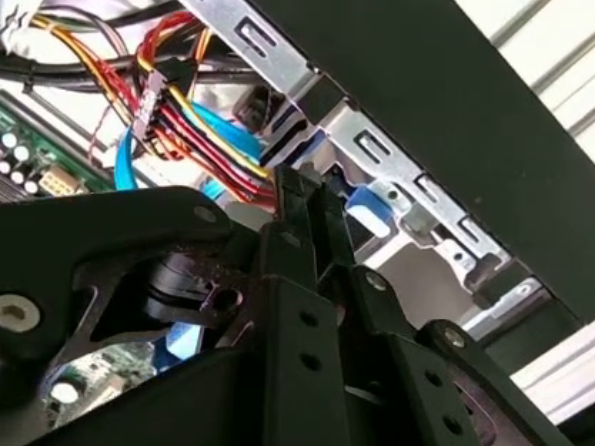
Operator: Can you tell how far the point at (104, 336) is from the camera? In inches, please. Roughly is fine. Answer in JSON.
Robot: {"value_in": 4}
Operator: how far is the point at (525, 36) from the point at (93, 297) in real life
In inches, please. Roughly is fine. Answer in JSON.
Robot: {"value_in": 12}
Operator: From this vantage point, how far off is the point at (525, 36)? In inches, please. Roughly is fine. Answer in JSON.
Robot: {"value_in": 13}
